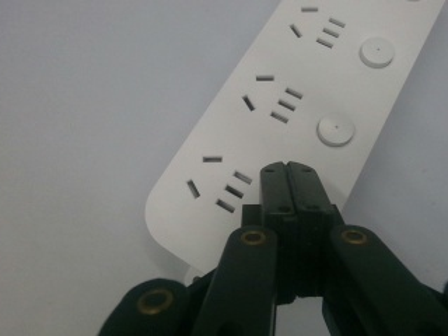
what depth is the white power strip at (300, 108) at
Close to 12.5 centimetres.
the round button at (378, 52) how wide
Around 1.4 centimetres, I'd say.
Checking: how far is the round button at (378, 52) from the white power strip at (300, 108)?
~4.3 centimetres
